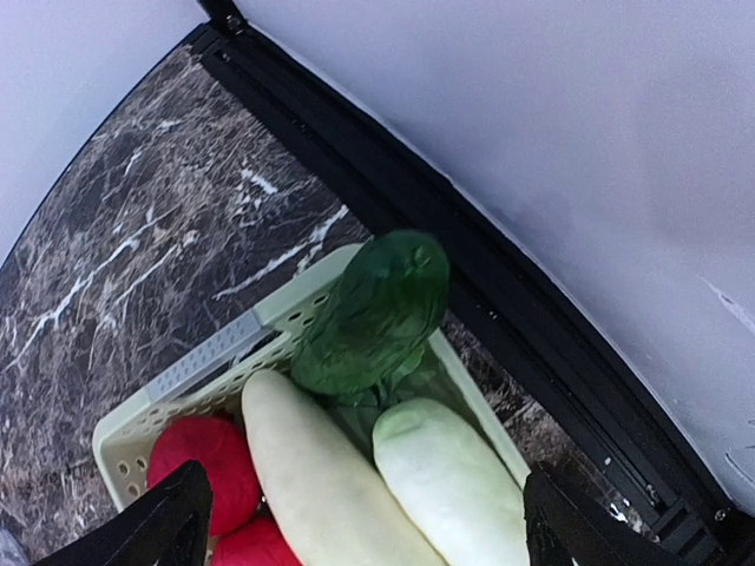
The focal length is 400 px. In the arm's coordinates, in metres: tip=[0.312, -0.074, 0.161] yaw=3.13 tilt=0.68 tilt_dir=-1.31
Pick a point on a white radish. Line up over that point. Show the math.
White radish: at (339, 518)
Spot straight below the gripper: (412, 429)
Error right in the image ≈ -0.035 m
Error up in the image ≈ -0.046 m
Image right, in the arm's axes = (cos(yaw), sin(yaw)) = (cos(3.13), sin(3.13)) = (-1.000, 0.012)
Image up, in the arm's axes = (-sin(yaw), cos(yaw)) = (-0.012, -1.000)
Move = error right × image right + error up × image up = -0.035 × (-1.000, 0.012) + (-0.046) × (-0.012, -1.000) = (0.036, 0.046) m
Goal = tip + move = (0.312, -0.074) + (0.036, 0.046) = (0.348, -0.028) m
Distance to move = √(0.036² + 0.046²) = 0.058 m
Already lined up (within 0.02 m)? 0.058 ≥ 0.02, so no
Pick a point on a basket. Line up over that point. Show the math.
Basket: at (126, 433)
Spot straight below the gripper: (412, 429)
Error right in the image ≈ -0.161 m
Error up in the image ≈ -0.014 m
Image right, in the arm's axes = (cos(yaw), sin(yaw)) = (cos(3.13), sin(3.13)) = (-1.000, 0.012)
Image up, in the arm's axes = (-sin(yaw), cos(yaw)) = (-0.012, -1.000)
Move = error right × image right + error up × image up = -0.161 × (-1.000, 0.012) + (-0.014) × (-0.012, -1.000) = (0.161, 0.012) m
Goal = tip + move = (0.312, -0.074) + (0.161, 0.012) = (0.473, -0.062) m
Distance to move = √(0.161² + 0.012²) = 0.161 m
Already lined up (within 0.02 m)? 0.161 ≥ 0.02, so no
